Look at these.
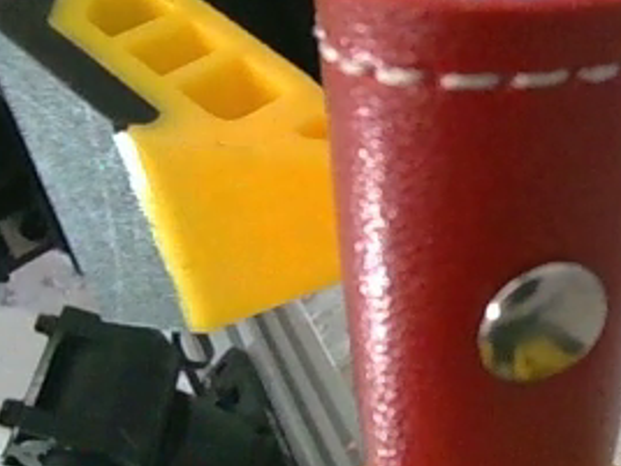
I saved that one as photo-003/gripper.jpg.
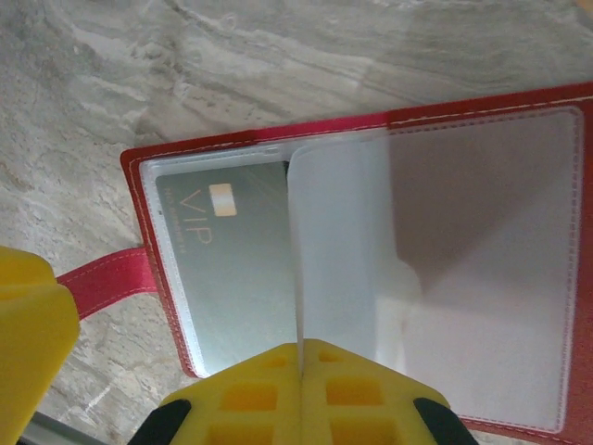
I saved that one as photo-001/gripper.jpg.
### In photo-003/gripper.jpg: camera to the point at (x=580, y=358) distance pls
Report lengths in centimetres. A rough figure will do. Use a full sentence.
As far as I can tell, the point at (x=580, y=358) is 4 centimeters from the camera.

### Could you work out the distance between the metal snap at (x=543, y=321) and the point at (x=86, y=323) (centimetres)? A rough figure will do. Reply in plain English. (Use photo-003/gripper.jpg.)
Straight-line distance, the metal snap at (x=543, y=321) to the point at (x=86, y=323): 46 centimeters.

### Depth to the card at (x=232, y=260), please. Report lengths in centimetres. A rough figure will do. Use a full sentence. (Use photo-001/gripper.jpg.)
From the lens, the card at (x=232, y=260) is about 13 centimeters away.

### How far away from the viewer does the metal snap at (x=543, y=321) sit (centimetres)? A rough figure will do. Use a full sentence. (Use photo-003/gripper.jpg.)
Relative to the camera, the metal snap at (x=543, y=321) sits at a depth of 4 centimeters.

